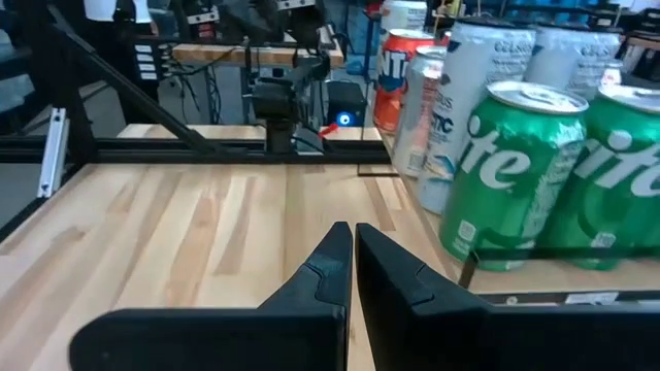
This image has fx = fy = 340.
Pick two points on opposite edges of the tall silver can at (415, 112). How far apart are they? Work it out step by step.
Actual span: about 12.3 cm
Opposite edges: (403, 173), (429, 46)
Span in pixels = sqrt((429 - 403)^2 + (173 - 46)^2) = 130 px
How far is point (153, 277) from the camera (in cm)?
40.3
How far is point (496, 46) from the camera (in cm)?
21.5
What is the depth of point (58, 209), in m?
0.503
